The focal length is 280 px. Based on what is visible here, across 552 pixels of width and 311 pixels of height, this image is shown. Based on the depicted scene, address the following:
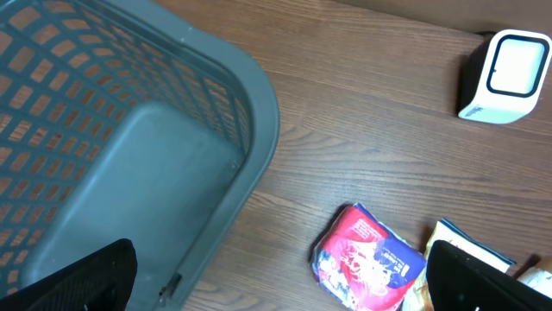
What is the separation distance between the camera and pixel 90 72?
356mm

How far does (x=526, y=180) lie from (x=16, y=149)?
0.73m

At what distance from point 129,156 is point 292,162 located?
0.27 meters

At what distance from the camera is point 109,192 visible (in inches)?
17.73

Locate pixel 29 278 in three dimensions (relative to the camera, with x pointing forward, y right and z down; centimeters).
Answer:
(42.4, -37.7, 18.6)

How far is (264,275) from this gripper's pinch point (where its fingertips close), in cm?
38.6

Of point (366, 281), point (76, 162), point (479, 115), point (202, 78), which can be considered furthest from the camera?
point (479, 115)

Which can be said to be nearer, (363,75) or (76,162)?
(76,162)

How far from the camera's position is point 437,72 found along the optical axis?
0.50 m

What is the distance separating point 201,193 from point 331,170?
21.8 centimetres

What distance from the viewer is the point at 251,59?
0.21m

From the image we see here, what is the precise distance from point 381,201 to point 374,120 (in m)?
0.14

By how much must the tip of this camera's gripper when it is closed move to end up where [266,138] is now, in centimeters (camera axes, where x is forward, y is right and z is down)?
(10.0, -0.6, -4.6)

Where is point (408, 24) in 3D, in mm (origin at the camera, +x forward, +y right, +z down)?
(514, 243, -243)

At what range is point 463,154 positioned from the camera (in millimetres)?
471

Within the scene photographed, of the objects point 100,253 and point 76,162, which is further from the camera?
point 76,162

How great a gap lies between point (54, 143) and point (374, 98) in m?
0.49

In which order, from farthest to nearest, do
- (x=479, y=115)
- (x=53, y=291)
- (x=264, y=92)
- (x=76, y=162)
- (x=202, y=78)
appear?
1. (x=479, y=115)
2. (x=76, y=162)
3. (x=202, y=78)
4. (x=264, y=92)
5. (x=53, y=291)

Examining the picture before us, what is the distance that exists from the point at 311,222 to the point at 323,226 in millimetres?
19

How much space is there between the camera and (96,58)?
344 millimetres

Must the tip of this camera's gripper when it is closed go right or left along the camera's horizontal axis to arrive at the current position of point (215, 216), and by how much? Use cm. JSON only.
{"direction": "left", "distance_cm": 4.0}

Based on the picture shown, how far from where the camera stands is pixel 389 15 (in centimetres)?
51.8

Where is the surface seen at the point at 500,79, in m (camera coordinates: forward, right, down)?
(0.417, 0.337, -0.116)

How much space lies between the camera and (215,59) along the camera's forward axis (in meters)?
0.21

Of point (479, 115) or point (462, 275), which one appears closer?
point (462, 275)

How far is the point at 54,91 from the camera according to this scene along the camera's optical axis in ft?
1.09

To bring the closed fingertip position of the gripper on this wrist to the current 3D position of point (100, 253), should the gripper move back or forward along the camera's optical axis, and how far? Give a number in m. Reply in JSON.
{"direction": "back", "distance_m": 0.019}
